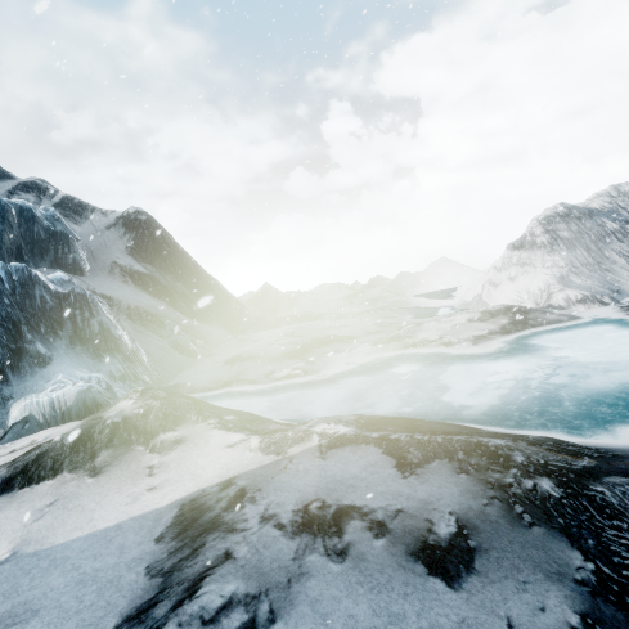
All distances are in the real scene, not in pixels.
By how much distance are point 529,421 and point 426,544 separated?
5242 millimetres

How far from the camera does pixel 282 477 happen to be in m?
5.31

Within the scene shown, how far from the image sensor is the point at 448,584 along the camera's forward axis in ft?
11.3

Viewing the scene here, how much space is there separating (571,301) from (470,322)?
4.79m

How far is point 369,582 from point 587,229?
24733 millimetres

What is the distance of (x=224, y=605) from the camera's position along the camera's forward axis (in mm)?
3558

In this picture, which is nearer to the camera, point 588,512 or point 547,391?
point 588,512

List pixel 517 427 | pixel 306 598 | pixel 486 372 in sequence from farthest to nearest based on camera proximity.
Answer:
pixel 486 372 > pixel 517 427 > pixel 306 598

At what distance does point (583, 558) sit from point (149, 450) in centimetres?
629

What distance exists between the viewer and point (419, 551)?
3772 millimetres

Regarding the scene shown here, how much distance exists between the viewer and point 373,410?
10265 mm

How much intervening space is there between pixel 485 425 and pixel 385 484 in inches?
162

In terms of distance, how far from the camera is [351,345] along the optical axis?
1760 centimetres

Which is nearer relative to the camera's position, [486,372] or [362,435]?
[362,435]

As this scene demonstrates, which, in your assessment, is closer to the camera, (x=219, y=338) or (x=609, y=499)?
(x=609, y=499)

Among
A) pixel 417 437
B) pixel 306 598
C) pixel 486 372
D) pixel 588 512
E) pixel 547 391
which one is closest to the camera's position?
pixel 306 598

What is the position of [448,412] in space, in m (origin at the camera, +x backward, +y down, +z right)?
(-9.34, 2.12, 2.94)

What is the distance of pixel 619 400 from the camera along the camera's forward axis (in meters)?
8.21

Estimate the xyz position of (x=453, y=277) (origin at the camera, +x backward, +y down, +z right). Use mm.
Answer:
(-50094, -4687, 16876)

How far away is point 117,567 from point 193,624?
5.52 ft

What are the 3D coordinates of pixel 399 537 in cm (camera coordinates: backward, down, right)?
(-395, 201, 77)

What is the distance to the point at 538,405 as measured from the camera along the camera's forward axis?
8.81m

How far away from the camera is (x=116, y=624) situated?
3747mm
